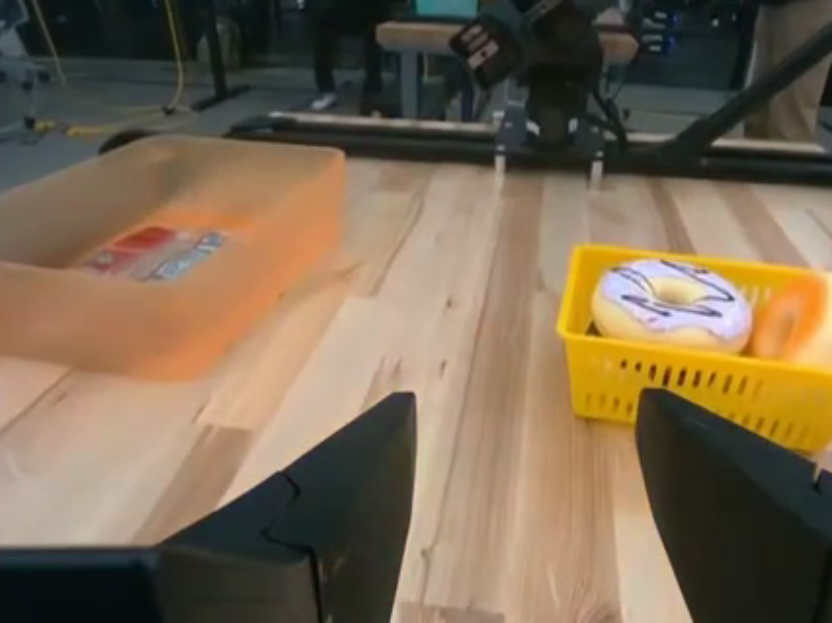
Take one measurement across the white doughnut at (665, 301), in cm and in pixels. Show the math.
True size ≈ 7.9 cm
Opposite edges: (595, 293), (750, 314)
Size in the image = sqrt((750 - 595)^2 + (314 - 293)^2) = 156 px
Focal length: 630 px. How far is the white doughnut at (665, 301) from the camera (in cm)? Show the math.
Depth = focal length * true size / size in the image = 630 * 7.9 / 156 = 31.9 cm
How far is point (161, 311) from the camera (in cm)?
33.1
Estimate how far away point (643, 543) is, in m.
0.270
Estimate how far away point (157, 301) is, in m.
0.327
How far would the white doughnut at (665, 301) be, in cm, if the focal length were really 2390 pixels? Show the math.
Depth = focal length * true size / size in the image = 2390 * 7.9 / 156 = 121.0 cm
